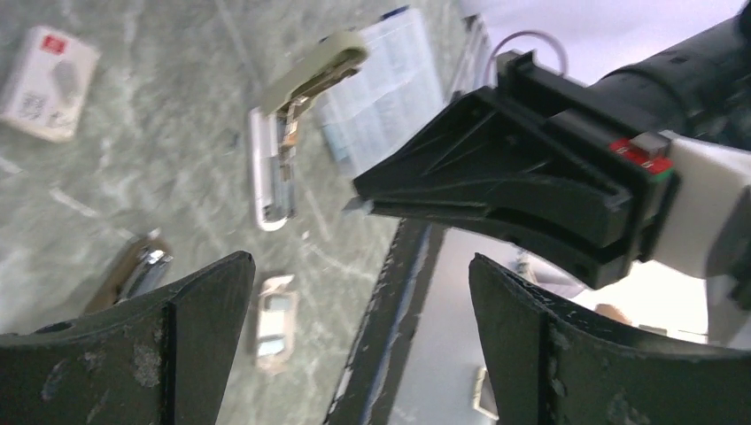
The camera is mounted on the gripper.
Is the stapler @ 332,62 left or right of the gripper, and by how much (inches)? That's 1.0 in left.
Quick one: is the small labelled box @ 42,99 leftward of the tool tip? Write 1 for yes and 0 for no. 1
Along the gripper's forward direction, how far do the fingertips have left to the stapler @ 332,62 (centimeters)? Around 17.1 cm to go.
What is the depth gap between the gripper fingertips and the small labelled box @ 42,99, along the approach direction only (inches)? About 3.5 in along the axis.
